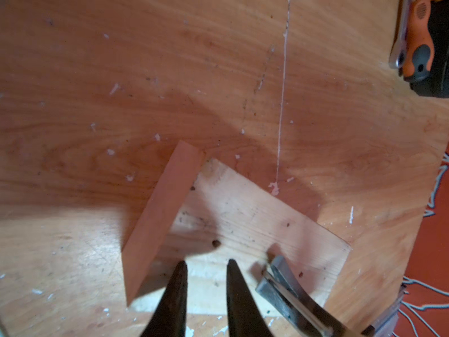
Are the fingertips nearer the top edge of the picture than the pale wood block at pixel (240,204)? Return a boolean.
False
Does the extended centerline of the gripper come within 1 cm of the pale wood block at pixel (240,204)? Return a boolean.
False
